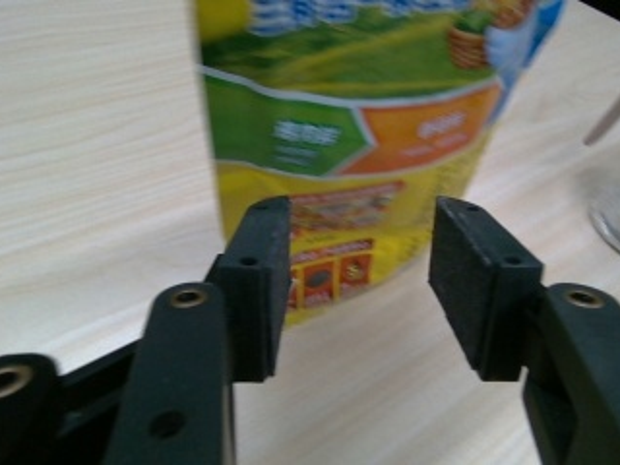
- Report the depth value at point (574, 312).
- 6.7 cm
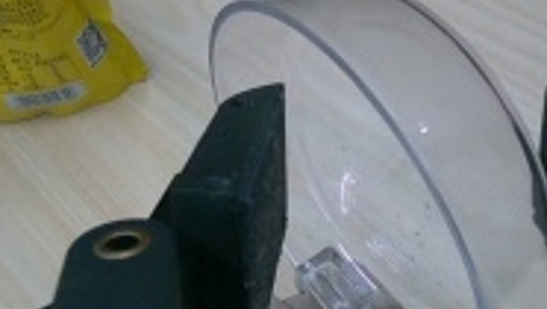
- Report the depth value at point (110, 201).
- 29.4 cm
